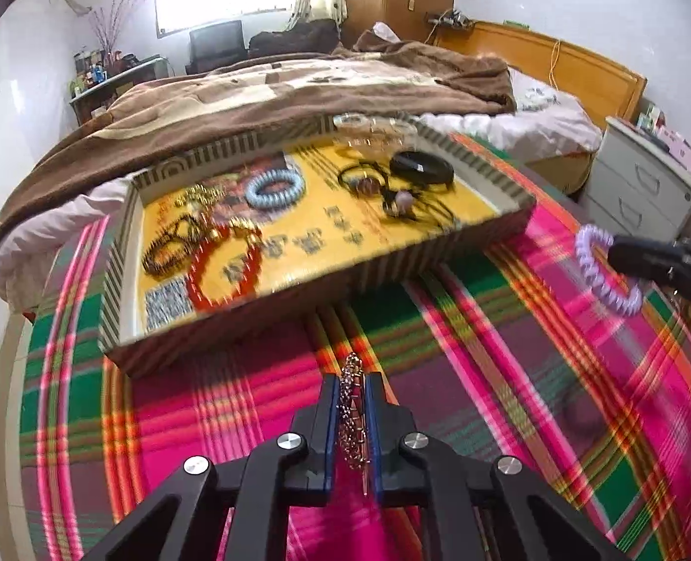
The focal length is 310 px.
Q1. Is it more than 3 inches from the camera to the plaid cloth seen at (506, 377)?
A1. Yep.

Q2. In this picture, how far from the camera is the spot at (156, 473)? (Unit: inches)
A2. About 4.3 inches.

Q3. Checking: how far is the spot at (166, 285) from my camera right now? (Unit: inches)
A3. About 7.6 inches.

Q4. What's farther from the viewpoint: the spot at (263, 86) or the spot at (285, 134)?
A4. The spot at (263, 86).

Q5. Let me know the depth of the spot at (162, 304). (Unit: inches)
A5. About 7.1 inches.

